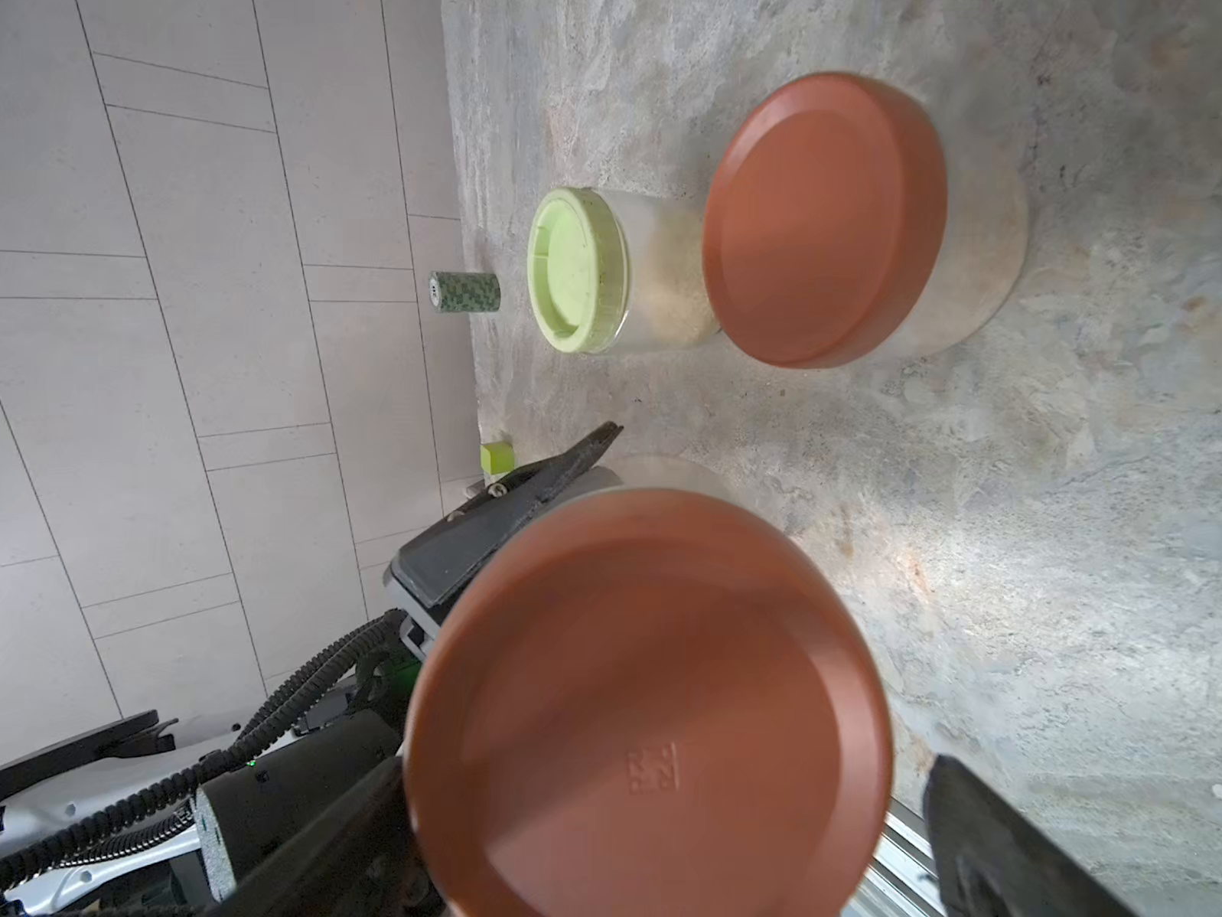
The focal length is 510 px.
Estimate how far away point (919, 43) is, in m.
0.230
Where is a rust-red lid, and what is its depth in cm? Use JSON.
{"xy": [650, 715], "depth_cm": 8.6}
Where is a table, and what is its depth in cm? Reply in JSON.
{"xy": [1143, 474], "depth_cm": 20.0}
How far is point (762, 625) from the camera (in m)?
0.083
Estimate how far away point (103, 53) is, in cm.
47.7
